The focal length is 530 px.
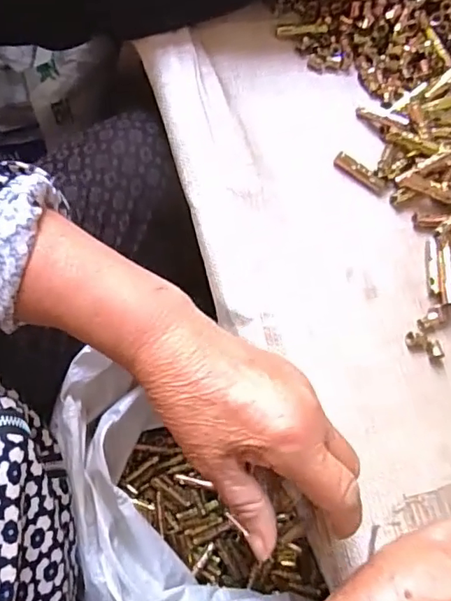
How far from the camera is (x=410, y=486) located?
336mm

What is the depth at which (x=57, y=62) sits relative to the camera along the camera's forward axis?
76.9 centimetres

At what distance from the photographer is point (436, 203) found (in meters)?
0.405

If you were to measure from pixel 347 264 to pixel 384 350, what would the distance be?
0.209 feet

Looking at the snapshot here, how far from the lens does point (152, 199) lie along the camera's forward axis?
418 mm

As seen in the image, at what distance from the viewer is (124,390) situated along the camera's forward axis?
0.468m

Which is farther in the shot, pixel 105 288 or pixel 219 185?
pixel 219 185

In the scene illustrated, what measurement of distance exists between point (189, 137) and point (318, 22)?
150 millimetres

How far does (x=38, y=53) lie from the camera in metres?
0.694

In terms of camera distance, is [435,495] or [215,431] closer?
[215,431]

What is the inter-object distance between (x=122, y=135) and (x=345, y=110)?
6.86 inches

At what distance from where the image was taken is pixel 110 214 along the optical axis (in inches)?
15.82

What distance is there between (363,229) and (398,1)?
18.9cm

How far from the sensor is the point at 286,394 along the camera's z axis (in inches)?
10.34

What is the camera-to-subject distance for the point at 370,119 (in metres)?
0.424

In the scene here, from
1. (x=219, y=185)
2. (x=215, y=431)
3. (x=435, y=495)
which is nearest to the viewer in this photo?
(x=215, y=431)

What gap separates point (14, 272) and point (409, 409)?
259mm

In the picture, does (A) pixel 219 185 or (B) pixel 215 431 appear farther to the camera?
(A) pixel 219 185

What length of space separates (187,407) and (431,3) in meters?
0.375

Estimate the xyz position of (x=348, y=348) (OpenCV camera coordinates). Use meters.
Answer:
(0.078, 0.032, 0.361)

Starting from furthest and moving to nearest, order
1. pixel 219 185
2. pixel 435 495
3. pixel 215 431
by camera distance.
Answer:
pixel 219 185
pixel 435 495
pixel 215 431

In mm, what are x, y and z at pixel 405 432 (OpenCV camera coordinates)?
(111, 85, 349)

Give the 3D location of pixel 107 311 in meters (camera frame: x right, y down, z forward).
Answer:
(-0.063, 0.006, 0.270)
